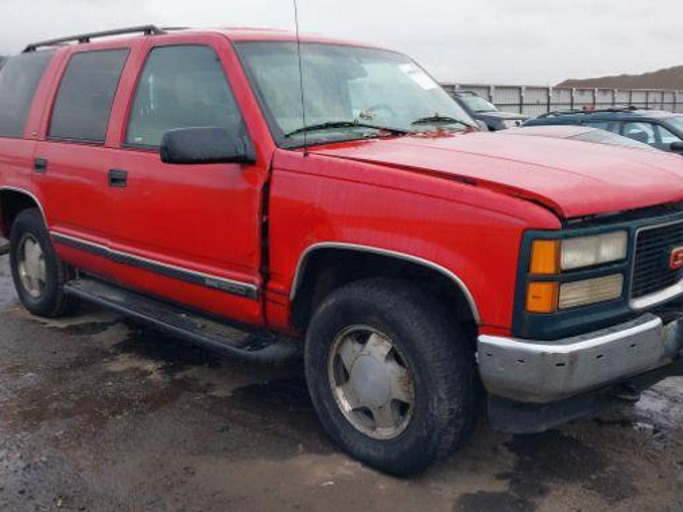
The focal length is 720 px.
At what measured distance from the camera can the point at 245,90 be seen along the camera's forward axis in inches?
136

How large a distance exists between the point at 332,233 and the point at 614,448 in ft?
5.37

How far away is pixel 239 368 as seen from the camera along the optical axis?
14.2 ft

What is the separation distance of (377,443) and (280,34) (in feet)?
7.33

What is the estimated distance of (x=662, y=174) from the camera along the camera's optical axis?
10.1ft

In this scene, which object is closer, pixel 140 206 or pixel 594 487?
pixel 594 487

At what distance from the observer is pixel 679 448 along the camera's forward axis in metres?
3.31

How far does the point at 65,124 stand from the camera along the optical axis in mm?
4595

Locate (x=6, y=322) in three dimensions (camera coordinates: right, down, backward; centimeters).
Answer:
(-246, 49, -531)

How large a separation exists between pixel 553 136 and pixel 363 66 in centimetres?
112

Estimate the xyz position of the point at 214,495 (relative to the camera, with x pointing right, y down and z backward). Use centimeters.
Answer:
(-51, 97, -296)

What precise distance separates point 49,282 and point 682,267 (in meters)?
4.07

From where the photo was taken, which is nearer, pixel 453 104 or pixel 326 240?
pixel 326 240

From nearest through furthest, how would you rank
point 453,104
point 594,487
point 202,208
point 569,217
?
1. point 569,217
2. point 594,487
3. point 202,208
4. point 453,104

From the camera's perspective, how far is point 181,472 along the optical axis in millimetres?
3141

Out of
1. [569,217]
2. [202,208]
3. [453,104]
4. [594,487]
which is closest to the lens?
[569,217]

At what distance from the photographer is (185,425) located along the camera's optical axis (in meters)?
3.58

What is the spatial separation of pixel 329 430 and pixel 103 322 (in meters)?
2.61

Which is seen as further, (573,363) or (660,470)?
(660,470)

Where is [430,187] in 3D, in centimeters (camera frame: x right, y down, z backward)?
(33, -26, -271)

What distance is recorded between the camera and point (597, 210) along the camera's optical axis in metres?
2.59

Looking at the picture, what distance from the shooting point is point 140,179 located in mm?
3871

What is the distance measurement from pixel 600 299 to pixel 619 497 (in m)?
0.85
